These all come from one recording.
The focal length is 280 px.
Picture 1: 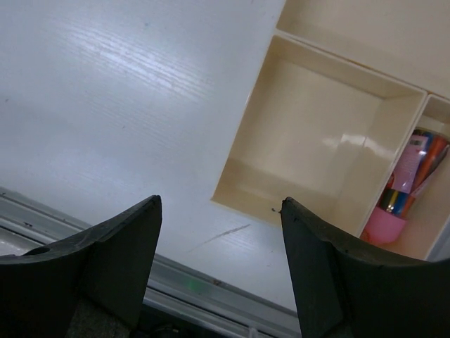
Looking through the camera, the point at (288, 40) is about 0.239 m away.
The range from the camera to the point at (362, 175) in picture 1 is 0.298 m.
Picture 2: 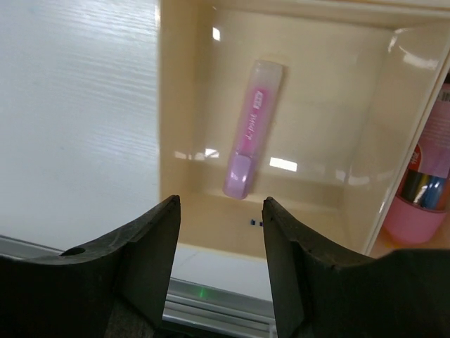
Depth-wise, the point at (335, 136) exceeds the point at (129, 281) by 0.148 m.
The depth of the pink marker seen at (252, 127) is 0.230 m.
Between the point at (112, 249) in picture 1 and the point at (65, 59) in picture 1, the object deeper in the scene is the point at (65, 59) in picture 1.
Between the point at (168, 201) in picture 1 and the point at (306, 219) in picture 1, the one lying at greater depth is the point at (168, 201) in picture 1.
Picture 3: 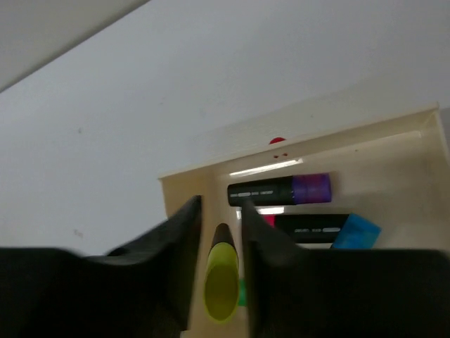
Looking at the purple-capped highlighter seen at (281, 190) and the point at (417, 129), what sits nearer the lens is the point at (417, 129).
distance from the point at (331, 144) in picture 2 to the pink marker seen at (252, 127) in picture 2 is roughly 0.067 m
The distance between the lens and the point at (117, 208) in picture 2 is 0.291 m.
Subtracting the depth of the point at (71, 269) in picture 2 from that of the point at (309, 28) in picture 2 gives 0.146 m.
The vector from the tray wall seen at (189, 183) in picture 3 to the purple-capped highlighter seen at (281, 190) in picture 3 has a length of 0.098 m.
